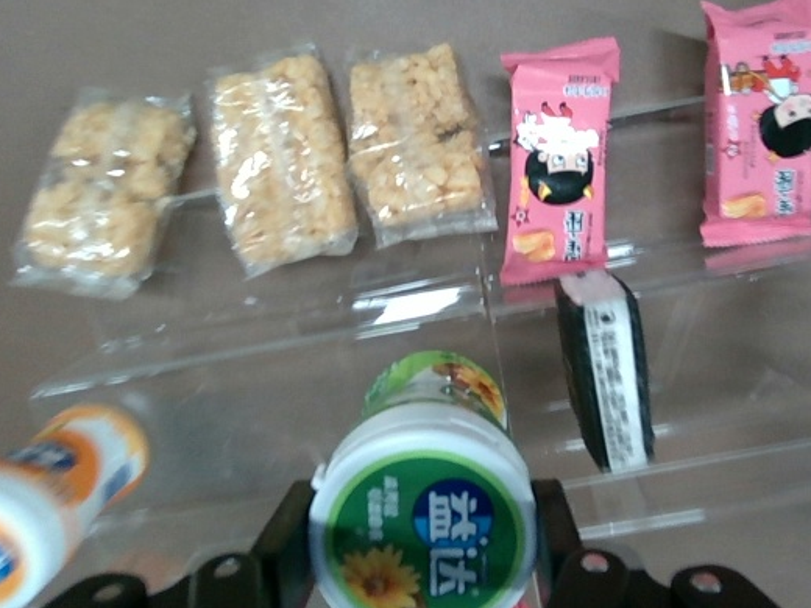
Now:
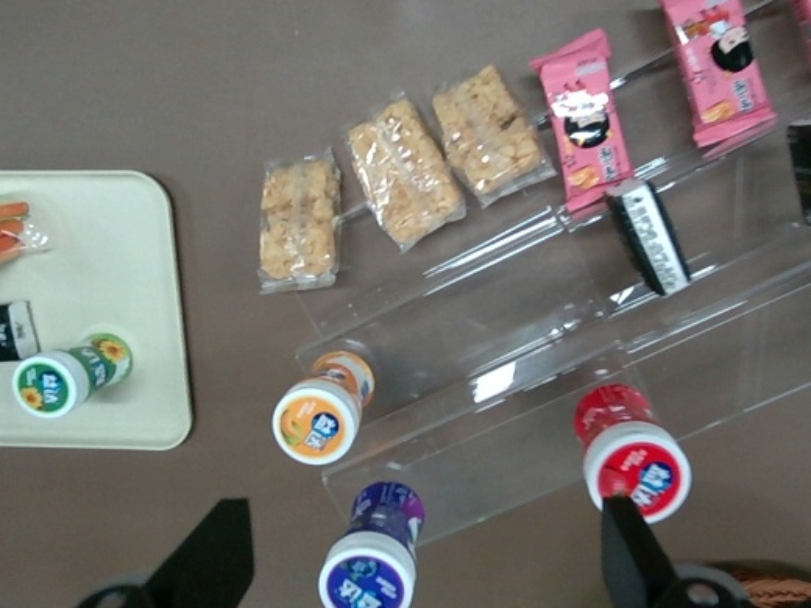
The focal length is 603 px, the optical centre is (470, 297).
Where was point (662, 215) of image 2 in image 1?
[635, 350]
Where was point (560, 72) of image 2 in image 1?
[542, 83]
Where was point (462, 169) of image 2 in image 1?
[364, 181]
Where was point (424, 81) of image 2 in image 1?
[350, 40]
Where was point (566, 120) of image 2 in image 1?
[532, 156]
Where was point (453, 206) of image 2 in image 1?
[335, 233]
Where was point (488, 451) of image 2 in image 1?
hidden
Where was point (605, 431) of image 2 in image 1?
out of view
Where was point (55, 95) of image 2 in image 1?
out of view
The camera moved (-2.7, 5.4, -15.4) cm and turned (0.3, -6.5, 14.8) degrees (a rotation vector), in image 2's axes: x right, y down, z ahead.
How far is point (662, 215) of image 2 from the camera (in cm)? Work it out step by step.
Same point in image 1: (635, 350)
Lens distortion: small
Corrected for the turn = (635, 350) rotated by (-0.3, 6.5, -14.8) degrees = (720, 301)
Parallax in y = 301 - 215 = 86 px
Pixels from centre = 301 - 297 = 4 px
Depth = (focal length * move down - pixels from centre * move ahead) / parallax = (603 * 5.4 - 4 * (-15.4)) / 86 = (3256.2 - (-61.6)) / 86 = 3317.8 / 86 = 38.6 cm
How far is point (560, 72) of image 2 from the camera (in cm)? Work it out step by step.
Same point in image 1: (542, 83)
Lens distortion: small
Corrected for the turn = (542, 83) rotated by (-0.3, 6.5, -14.8) degrees = (554, 63)
Parallax in y = 63 - 72 = -9 px, too small to triangulate
Estimated depth ≈ 44.1 cm
